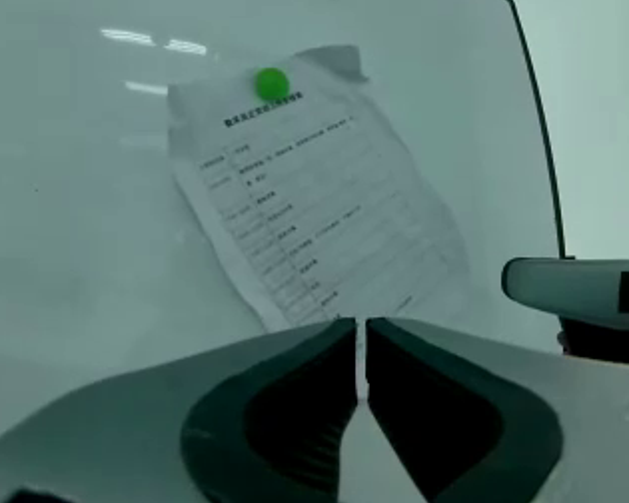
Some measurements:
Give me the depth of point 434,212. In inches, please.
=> 12.0
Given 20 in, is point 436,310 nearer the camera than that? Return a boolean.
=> True
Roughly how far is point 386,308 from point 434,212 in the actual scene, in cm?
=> 11.5
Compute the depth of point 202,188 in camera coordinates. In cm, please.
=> 22.2
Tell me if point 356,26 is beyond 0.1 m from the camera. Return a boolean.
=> True
